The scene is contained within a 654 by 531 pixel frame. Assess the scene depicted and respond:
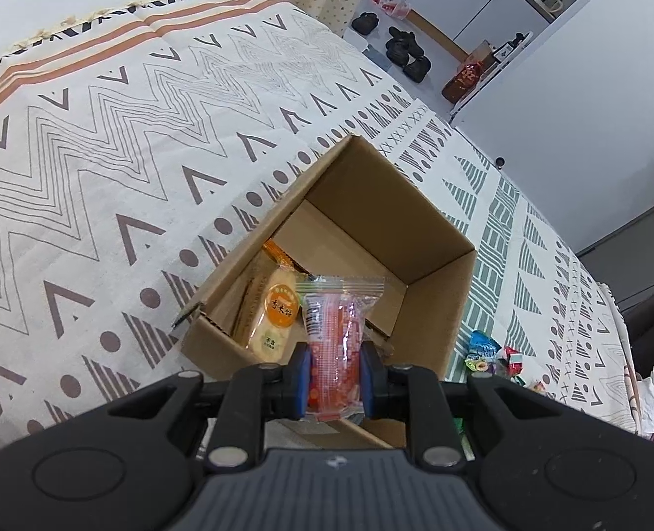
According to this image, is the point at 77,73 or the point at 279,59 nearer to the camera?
the point at 77,73

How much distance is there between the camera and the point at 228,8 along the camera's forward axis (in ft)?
1.590

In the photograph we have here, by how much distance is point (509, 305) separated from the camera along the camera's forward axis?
0.453m

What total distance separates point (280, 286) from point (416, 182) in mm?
295

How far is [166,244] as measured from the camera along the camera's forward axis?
0.890 feet

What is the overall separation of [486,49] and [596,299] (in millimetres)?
1743

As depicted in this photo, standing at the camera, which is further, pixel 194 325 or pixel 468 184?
pixel 468 184

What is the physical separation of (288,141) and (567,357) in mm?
522

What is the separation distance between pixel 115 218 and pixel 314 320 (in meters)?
0.212

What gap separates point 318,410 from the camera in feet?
0.420

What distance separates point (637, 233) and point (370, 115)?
1495 millimetres

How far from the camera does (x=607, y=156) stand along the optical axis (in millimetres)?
1169

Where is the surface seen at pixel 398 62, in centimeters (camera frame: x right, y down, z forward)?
(35.6, -103.0, 162.5)

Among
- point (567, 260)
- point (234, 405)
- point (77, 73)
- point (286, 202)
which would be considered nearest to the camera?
point (234, 405)

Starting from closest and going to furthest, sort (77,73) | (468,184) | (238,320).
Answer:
1. (238,320)
2. (77,73)
3. (468,184)

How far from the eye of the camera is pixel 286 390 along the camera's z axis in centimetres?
9.7

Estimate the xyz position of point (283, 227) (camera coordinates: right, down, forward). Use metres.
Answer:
(-0.038, -0.033, 0.319)

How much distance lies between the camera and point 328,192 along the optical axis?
13.03 inches

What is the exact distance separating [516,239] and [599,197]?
1.226 metres

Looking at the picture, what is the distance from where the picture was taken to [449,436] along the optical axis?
0.065m

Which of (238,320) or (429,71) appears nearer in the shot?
(238,320)

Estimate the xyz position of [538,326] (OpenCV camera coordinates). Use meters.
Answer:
(0.312, 0.091, 0.469)

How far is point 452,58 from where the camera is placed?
2104 millimetres
